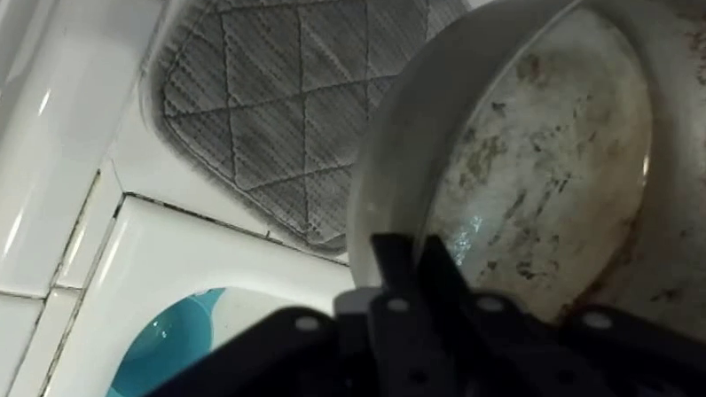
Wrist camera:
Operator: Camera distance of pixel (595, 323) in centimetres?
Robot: 12.4
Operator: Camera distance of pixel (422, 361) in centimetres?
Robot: 10.3
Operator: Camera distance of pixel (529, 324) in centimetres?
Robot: 12.5
